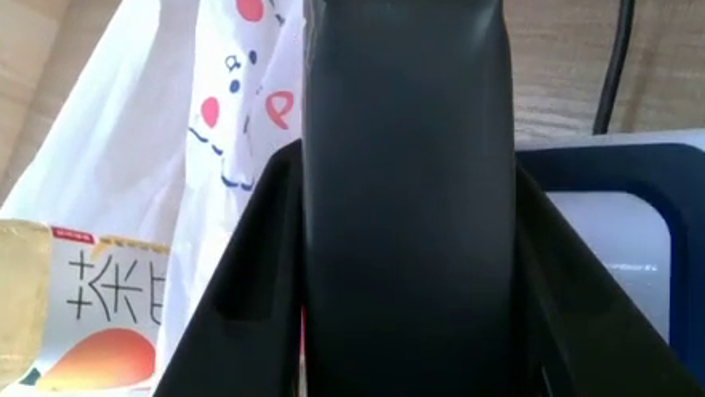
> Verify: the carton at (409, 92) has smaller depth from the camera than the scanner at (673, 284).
Yes
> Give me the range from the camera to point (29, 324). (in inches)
Approx. 7.2 inches
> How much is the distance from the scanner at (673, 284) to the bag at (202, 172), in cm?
Approx. 15.2 centimetres
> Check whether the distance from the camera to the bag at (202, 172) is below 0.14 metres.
No
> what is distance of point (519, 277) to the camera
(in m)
Approx. 0.092 metres
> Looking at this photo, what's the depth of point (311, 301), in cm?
Approx. 8.7 centimetres
